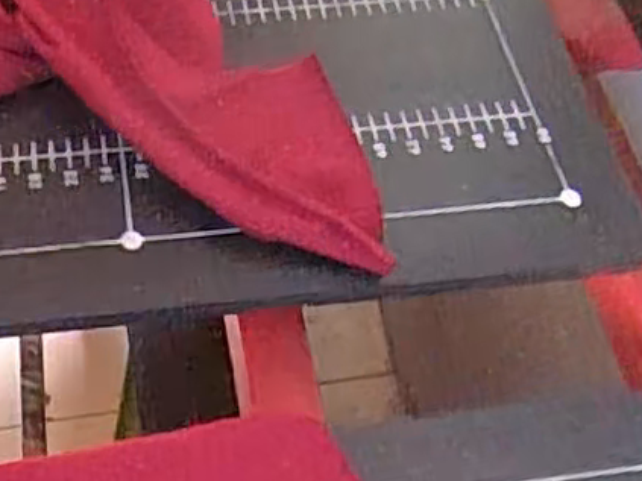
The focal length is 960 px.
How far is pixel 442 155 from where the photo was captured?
22.75 inches

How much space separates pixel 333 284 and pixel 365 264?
0.020 m

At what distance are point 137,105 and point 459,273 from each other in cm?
20.2

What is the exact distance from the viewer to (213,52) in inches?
22.45

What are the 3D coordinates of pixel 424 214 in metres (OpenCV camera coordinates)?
(0.057, -0.016, 0.558)

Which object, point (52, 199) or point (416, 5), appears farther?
point (416, 5)

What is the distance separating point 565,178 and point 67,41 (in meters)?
0.301

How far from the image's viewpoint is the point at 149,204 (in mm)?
526

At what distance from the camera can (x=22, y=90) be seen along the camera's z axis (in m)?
0.530

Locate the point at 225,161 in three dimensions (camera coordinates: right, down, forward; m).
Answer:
(-0.054, -0.044, 0.536)

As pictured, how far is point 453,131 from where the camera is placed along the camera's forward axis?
587mm

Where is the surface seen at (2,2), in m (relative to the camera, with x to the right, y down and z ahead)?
(-0.189, -0.141, 0.541)

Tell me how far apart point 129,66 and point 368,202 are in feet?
0.512

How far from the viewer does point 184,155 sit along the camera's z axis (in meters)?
0.535

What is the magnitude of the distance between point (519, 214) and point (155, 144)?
0.691 ft

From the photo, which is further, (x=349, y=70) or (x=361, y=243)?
(x=349, y=70)

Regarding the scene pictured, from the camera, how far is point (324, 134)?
559 millimetres

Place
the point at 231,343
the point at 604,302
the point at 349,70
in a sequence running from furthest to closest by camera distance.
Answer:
the point at 349,70
the point at 604,302
the point at 231,343

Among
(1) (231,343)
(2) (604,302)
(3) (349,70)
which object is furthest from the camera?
(3) (349,70)

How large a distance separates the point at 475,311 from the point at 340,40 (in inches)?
7.98

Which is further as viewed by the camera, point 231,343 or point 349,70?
point 349,70

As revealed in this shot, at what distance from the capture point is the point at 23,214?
1.704 feet

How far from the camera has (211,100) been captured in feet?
1.801
